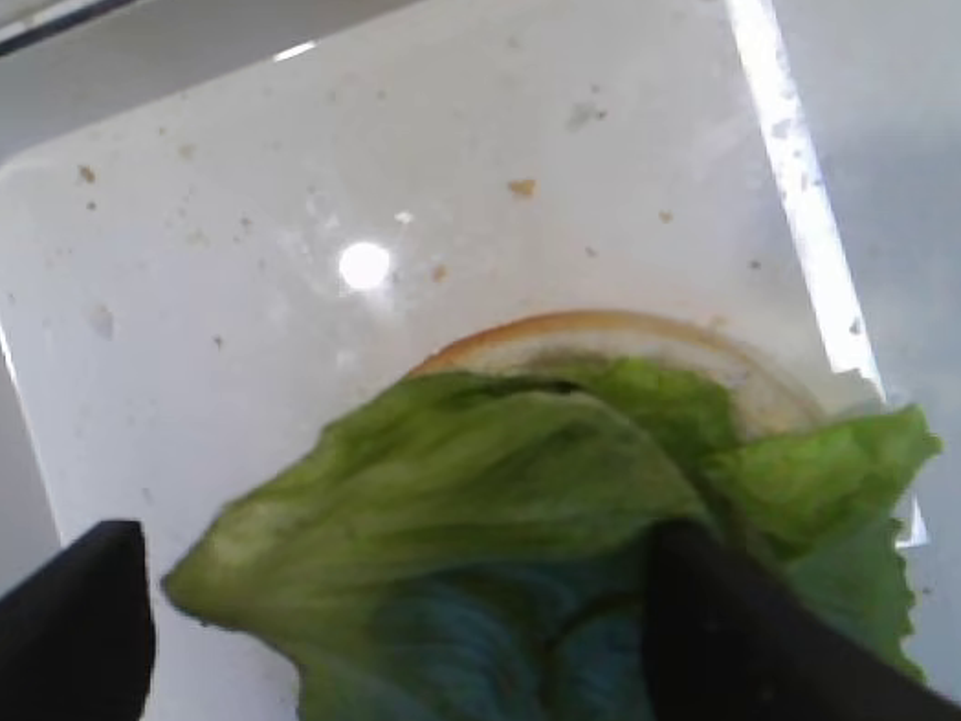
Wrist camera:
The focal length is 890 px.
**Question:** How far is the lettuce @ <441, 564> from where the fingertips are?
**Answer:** approx 1.2 cm

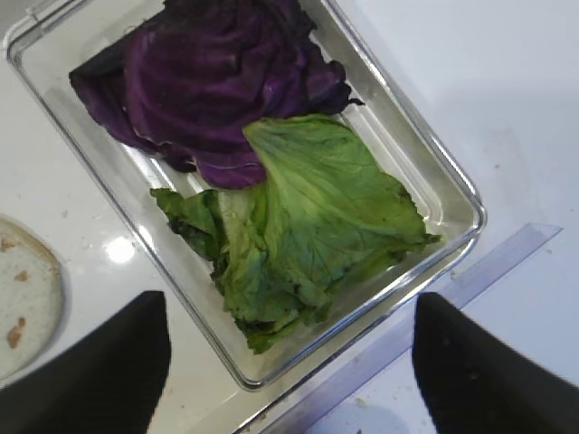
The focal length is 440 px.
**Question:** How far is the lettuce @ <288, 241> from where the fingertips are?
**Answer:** approx 9.2 cm

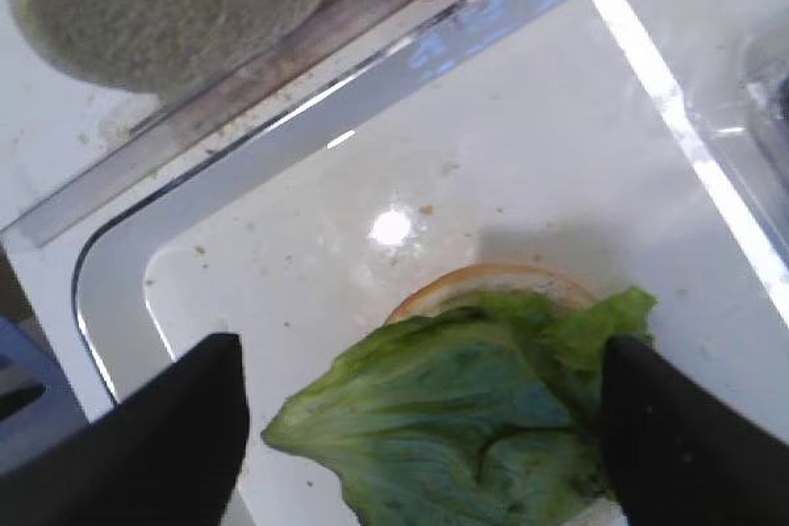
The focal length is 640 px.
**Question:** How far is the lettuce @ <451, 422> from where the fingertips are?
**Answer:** approx 5.4 cm

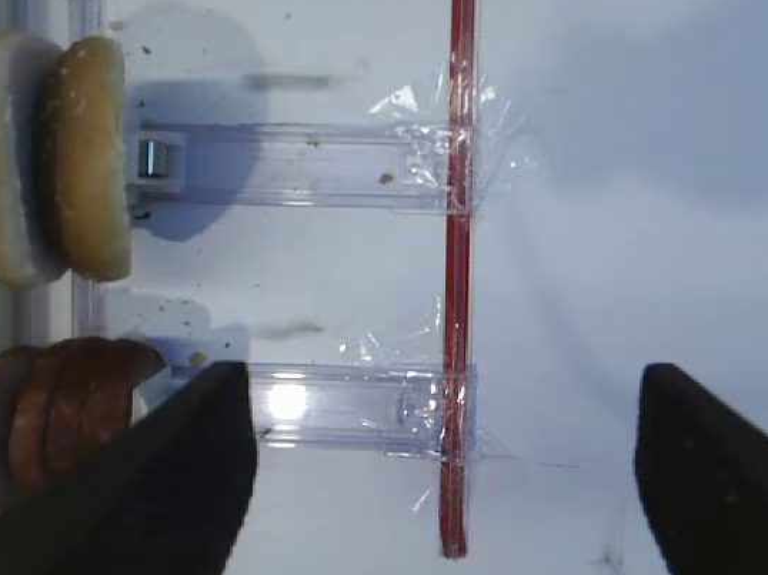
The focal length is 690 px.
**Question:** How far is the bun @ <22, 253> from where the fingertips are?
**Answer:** approx 17.2 cm

